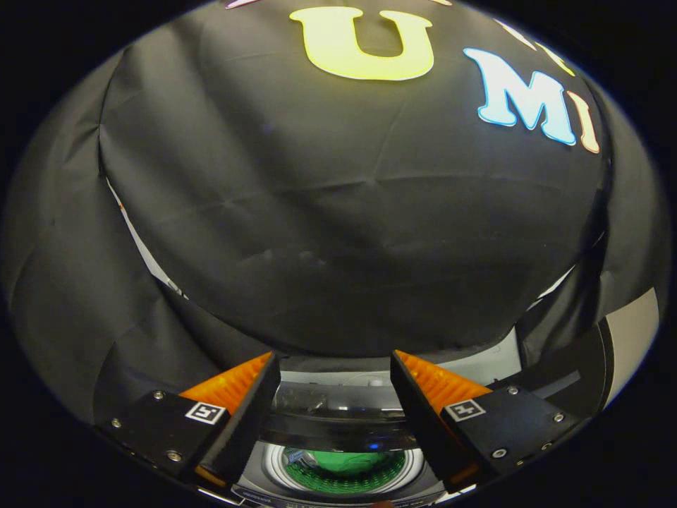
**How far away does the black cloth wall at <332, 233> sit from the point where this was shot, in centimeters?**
~55.0 cm

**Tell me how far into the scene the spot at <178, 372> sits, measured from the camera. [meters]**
~0.476 m

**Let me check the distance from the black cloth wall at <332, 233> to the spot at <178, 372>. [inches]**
~26.0 in

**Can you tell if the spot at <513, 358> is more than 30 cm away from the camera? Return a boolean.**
true

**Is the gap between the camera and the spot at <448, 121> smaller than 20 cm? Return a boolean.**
false

